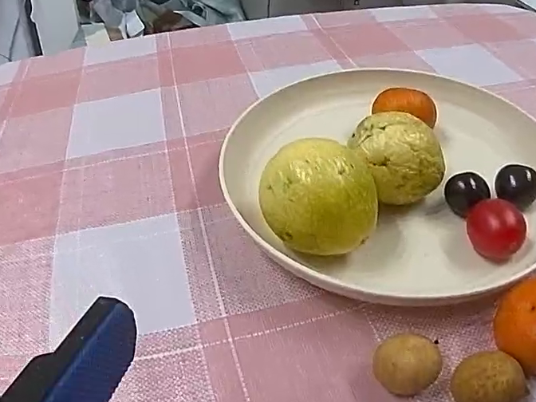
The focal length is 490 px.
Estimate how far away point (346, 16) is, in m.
0.496
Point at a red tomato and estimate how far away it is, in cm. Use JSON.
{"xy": [495, 223], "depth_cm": 22.1}
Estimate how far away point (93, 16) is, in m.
1.209
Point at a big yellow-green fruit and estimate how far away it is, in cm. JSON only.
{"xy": [318, 198], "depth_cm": 20.5}
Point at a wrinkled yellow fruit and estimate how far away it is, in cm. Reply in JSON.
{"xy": [407, 360], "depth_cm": 16.9}
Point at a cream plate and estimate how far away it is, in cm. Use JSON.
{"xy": [420, 259], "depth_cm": 23.2}
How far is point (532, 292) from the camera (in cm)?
18.0
